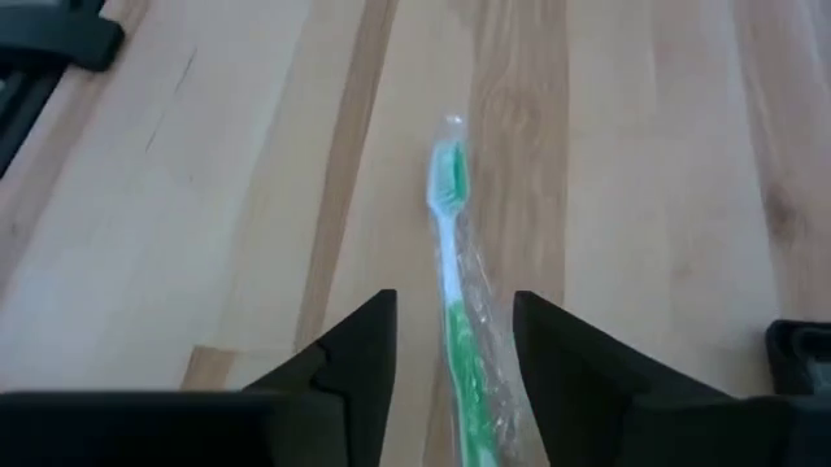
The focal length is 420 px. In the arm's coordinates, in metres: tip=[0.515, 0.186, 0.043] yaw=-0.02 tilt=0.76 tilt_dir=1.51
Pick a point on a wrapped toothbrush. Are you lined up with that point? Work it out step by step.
Wrapped toothbrush: pixel (453, 278)
Where the gripper would land, going straight down: (438, 337)
Offset right in the image ~ 0.007 m
Offset up in the image ~ 0.022 m
Image right, in the arm's axes = (cos(yaw), sin(yaw)) = (cos(-0.02), sin(-0.02)) = (1.000, -0.020)
Image up, in the arm's axes = (-sin(yaw), cos(yaw)) = (0.020, 1.000)
Move = offset right * image right + offset up * image up = 0.007 * (1.000, -0.020) + 0.022 * (0.020, 1.000) = (0.007, 0.022) m
Target = tip + move = (0.515, 0.186) + (0.007, 0.022) = (0.522, 0.208) m
Distance to move = sqrt(0.007**2 + 0.022**2) = 0.023 m
Lined up (within 0.02 m)? 0.023 >= 0.02, so no
